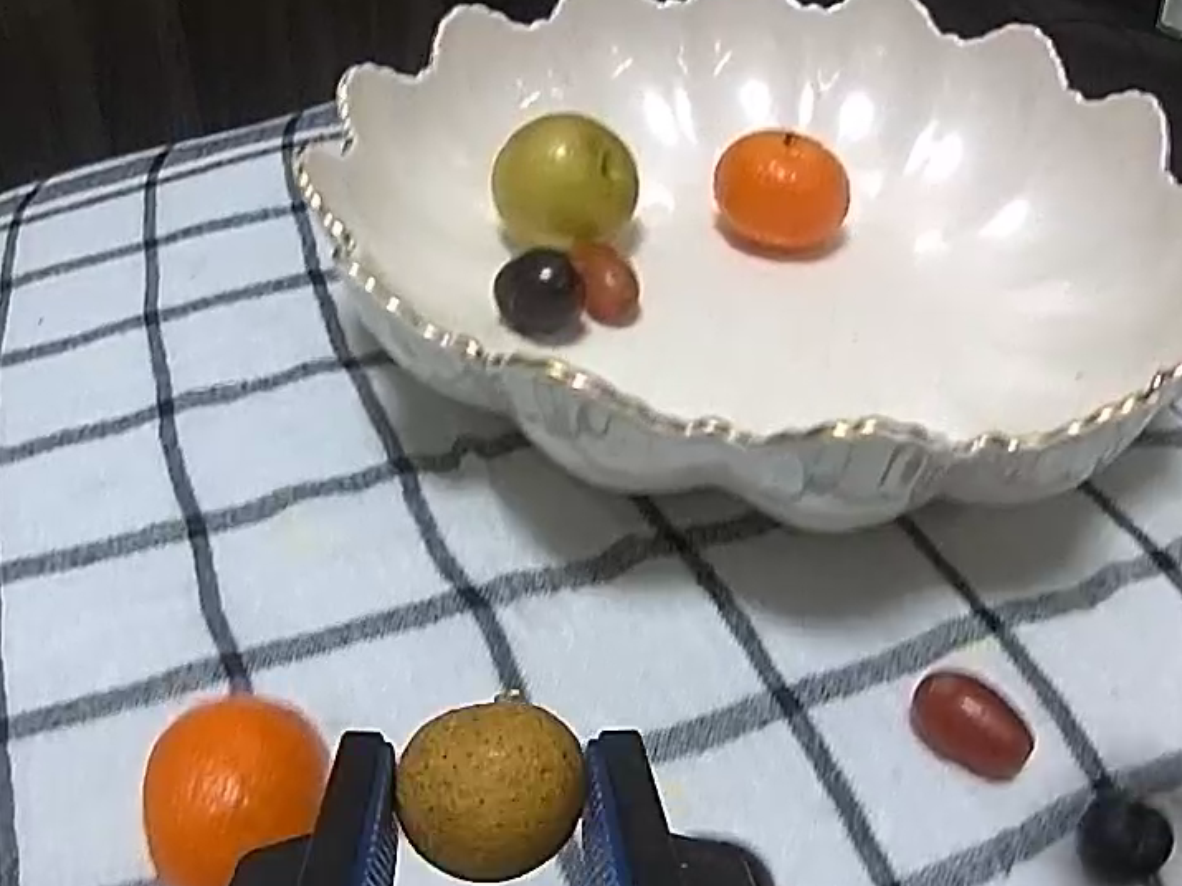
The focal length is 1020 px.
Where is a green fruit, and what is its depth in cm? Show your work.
Location: (567, 174)
Opposite edges: (494, 195), (636, 164)
Apparent size = √((636 − 494)² + (195 − 164)²) = 145 px
Actual size ≈ 4.8 cm
Depth = focal length × actual size ÷ apparent size = 1020 × 4.8 ÷ 145 = 33.8 cm
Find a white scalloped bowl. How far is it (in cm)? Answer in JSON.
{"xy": [1017, 301], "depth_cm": 30.5}
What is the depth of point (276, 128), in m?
0.443
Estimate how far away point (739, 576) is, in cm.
25.0
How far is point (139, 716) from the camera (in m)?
0.231
